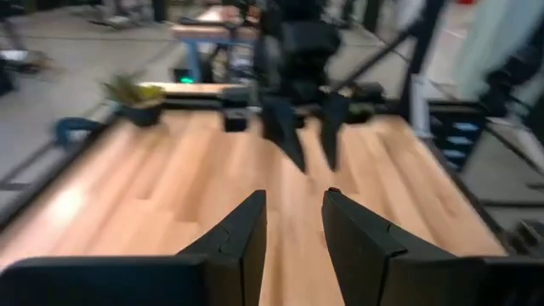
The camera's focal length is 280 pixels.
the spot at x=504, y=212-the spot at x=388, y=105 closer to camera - the spot at x=388, y=105
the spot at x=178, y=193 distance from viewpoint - 48.0 centimeters
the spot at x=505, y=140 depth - 230.2 centimeters
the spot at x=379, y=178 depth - 52.4 centimeters
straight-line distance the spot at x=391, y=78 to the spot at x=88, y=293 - 342.3 centimeters
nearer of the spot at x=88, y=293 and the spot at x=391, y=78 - the spot at x=88, y=293
